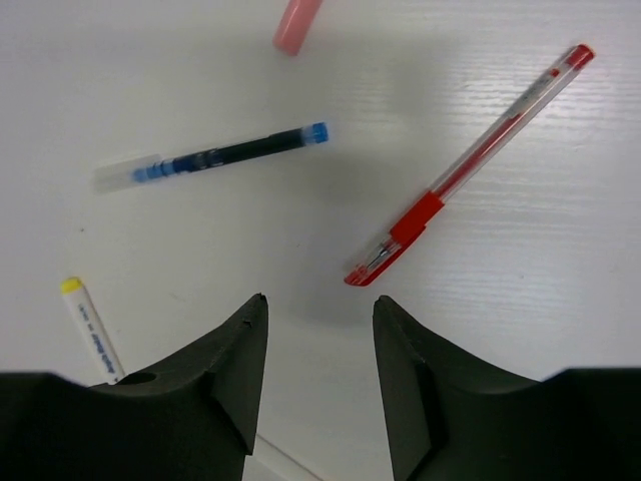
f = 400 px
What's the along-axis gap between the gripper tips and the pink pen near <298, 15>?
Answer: 112 millimetres
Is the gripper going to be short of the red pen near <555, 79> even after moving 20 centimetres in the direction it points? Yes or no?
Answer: No
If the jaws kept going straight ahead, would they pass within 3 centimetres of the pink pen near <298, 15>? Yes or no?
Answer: No
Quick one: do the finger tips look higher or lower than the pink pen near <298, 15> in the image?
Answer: Lower
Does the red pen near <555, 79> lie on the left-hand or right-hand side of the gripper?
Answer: Right
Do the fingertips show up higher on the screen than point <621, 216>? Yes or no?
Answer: No
